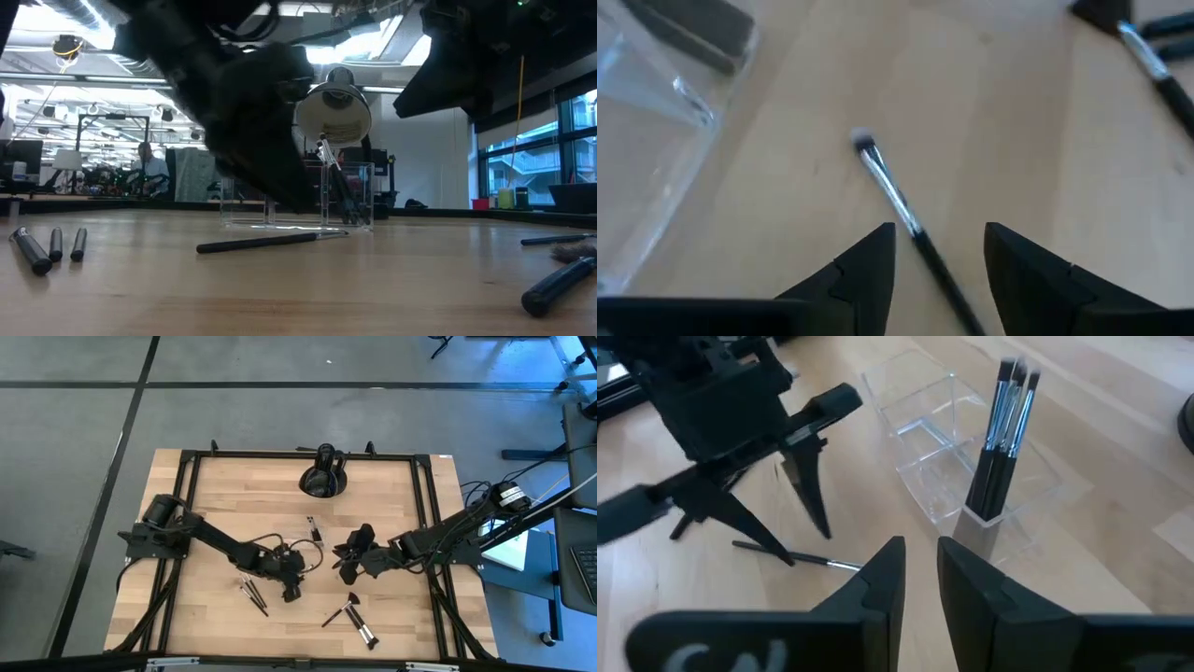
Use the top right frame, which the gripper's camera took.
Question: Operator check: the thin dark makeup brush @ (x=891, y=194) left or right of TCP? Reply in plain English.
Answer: To reach the thin dark makeup brush @ (x=891, y=194), the hand has to go left.

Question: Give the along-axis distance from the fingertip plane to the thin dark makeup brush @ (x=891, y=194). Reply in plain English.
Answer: Projected onto the approach axis, the distance from the fingertips to the thin dark makeup brush @ (x=891, y=194) comes to 1.3 inches.

